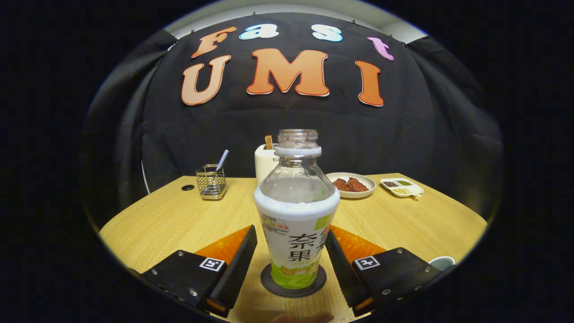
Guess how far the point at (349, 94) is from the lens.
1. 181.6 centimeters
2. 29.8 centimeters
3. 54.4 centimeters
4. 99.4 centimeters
3. 54.4 centimeters
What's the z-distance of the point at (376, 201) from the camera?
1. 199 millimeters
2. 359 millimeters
2. 359 millimeters
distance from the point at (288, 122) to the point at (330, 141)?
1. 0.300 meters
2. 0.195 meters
2. 0.195 meters
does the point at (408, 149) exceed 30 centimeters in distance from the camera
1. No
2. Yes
2. Yes
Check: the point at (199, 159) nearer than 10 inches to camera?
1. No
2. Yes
1. No
